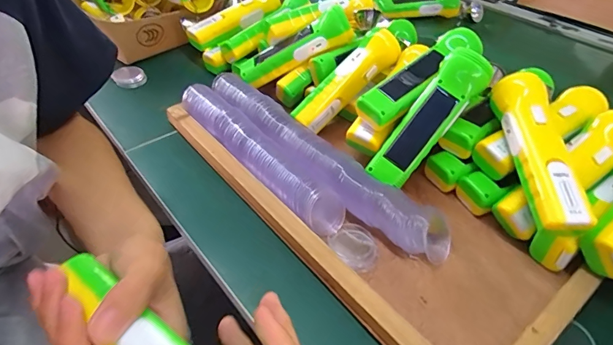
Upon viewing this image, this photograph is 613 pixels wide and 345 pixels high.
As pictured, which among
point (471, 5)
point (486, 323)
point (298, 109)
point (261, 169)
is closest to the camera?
point (486, 323)

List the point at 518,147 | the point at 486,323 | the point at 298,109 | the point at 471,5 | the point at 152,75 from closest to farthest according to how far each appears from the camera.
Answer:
the point at 486,323
the point at 518,147
the point at 298,109
the point at 152,75
the point at 471,5

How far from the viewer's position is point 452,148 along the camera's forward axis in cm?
44.1

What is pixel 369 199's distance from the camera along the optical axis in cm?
40.5

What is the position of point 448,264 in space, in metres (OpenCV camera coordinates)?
(0.133, 0.086, 0.375)

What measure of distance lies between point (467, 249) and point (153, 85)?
50.7cm

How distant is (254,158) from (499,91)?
270mm

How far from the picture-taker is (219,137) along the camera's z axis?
1.589 ft

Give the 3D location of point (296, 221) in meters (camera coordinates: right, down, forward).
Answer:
(-0.009, 0.048, 0.389)

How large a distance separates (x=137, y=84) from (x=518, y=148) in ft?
1.76

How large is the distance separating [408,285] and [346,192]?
11.0 cm

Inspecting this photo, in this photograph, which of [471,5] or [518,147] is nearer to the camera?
[518,147]

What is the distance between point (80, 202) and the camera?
1.212ft

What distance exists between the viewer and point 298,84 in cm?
53.9

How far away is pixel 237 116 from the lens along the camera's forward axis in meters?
0.49

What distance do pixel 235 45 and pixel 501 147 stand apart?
38.9 cm

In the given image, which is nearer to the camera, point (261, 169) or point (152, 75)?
point (261, 169)

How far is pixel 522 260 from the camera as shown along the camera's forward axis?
38.4 centimetres

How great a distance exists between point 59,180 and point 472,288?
405 mm

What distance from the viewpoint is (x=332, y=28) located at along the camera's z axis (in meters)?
0.52

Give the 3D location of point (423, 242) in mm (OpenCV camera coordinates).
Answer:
(110, 66, 377)

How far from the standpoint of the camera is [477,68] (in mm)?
408
